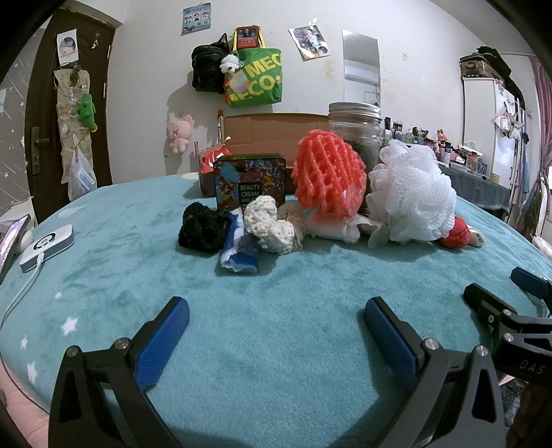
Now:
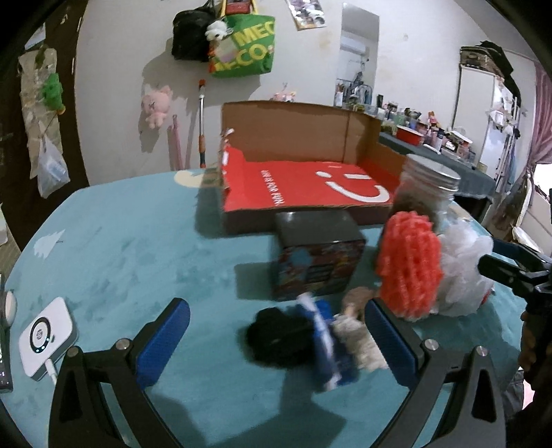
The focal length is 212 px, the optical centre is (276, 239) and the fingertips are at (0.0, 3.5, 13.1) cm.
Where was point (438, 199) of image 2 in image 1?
[362, 130]
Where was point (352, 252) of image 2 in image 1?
[273, 170]
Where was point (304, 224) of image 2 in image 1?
[237, 155]
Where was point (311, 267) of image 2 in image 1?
[240, 185]
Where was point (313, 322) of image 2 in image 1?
[234, 221]
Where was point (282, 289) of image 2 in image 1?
[221, 208]
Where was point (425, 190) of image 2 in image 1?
[349, 125]
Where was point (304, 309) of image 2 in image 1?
[231, 215]
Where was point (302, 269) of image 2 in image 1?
[233, 185]
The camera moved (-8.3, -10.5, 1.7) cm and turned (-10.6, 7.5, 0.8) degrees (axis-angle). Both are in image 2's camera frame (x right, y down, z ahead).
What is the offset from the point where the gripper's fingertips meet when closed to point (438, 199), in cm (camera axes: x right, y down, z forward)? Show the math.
In image 1: (362, 130)
Lens distortion: too large to triangulate
Estimated depth ≈ 13.8 cm
Right of the camera ≈ 13.6 cm
Down from the camera ≈ -3.4 cm
Offset = (right, down, depth) - fingertips = (13.6, -3.4, 13.8) - (0.0, 3.5, 13.1) = (13.6, -6.9, 0.7) cm
Is that point where the fingertips would close? no
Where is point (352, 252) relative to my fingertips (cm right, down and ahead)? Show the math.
In image 1: (273, 170)
Lens distortion: small
With the camera's turn undone = (273, 170) rotated by (10.6, -7.5, -0.8) degrees = (242, 122)
Disparity in y = 122 - 252 = -130 px
Pixels from centre = 122 - 239 = -117 px
Depth = (focal length * move down - pixels from centre * move ahead) / disparity = (212 * (-10.5) - (-117) * 1.7) / (-130) = (-2226 - (-198.9)) / (-130) = -2027.1 / (-130) = 15.6 cm
Right of the camera ≈ 5.8 cm
Down from the camera ≈ 1.0 cm
Offset = (right, down, depth) - fingertips = (5.8, 1.0, 15.6) - (0.0, 3.5, 13.1) = (5.8, -2.5, 2.5) cm
Is that point where the fingertips would close? no
